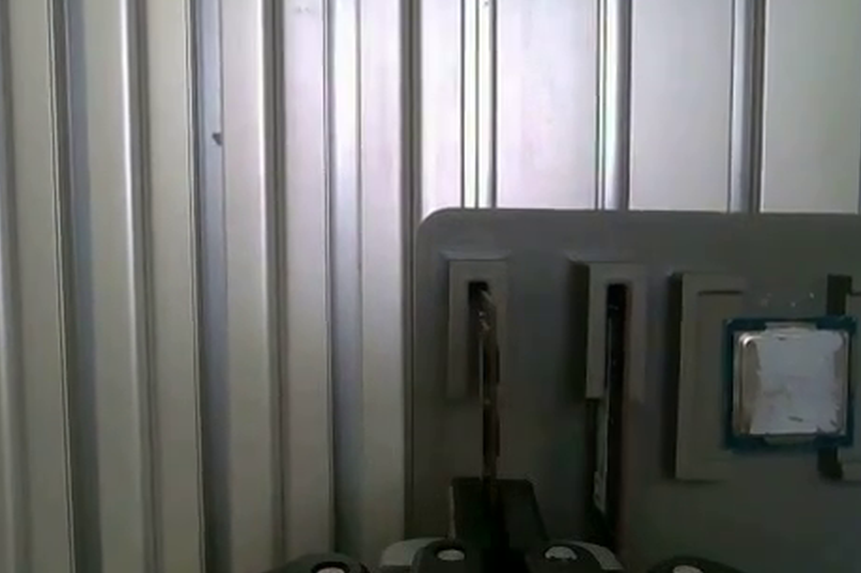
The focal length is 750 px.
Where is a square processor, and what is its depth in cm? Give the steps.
Location: (786, 371)
Endpoints: (789, 320), (789, 448)
Size in pixels = 448 − 320 = 128 px
Actual size ≈ 3.6 cm
Depth = focal length × actual size / size in pixels = 750 × 3.6 / 128 = 21.1 cm
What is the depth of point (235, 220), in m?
0.218
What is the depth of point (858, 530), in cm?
21.7
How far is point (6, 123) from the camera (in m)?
0.216
